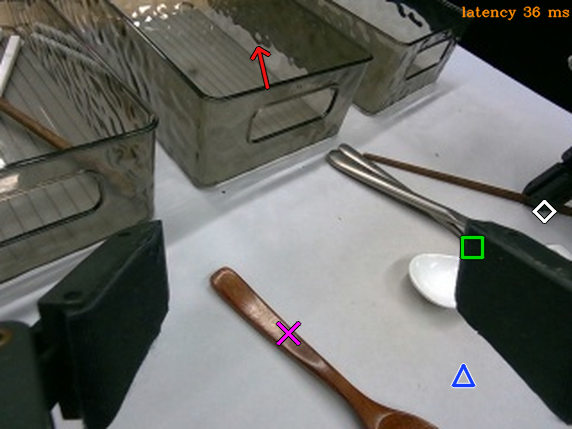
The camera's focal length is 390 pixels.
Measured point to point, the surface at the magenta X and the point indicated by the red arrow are 29.4 cm apart.
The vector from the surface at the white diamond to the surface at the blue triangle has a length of 20.2 cm.
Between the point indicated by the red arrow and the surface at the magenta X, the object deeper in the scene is the point indicated by the red arrow.
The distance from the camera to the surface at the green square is 9.1 cm.
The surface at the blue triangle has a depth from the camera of 23.1 cm.
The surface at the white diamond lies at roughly 35.2 cm from the camera.
